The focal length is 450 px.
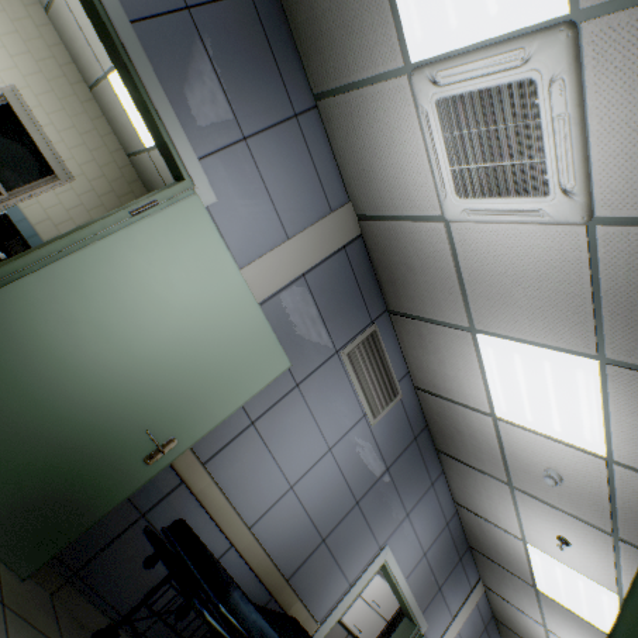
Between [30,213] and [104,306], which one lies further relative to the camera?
[30,213]

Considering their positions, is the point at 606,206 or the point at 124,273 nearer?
the point at 606,206

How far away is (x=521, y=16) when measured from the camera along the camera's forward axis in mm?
2092

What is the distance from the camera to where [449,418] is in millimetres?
4682

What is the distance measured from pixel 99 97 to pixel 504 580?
894cm

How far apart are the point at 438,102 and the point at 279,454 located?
9.75ft

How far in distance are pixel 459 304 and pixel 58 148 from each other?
6.38m

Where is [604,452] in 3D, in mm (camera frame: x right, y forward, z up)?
(2197, 3293, -1024)

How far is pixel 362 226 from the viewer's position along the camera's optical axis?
3936mm

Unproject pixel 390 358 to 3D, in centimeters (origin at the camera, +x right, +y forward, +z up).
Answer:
(75, 458, -40)

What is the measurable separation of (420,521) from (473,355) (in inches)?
106

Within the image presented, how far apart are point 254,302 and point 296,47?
1.92 m

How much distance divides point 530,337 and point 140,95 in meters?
3.06

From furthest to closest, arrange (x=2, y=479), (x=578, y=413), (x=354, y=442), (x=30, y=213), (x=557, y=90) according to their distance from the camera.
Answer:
(x=30, y=213) → (x=354, y=442) → (x=578, y=413) → (x=2, y=479) → (x=557, y=90)

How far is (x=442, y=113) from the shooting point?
2649 millimetres

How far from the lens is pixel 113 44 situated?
2701 mm

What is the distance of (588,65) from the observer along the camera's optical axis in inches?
78.6

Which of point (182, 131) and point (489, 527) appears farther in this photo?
point (489, 527)

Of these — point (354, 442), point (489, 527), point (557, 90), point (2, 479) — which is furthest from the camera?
point (489, 527)

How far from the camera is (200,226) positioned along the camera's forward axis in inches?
120

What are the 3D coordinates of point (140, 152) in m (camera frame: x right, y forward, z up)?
(-2.63, 6.93, 2.48)

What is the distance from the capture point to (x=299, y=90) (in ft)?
11.2

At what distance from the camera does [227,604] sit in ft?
8.51
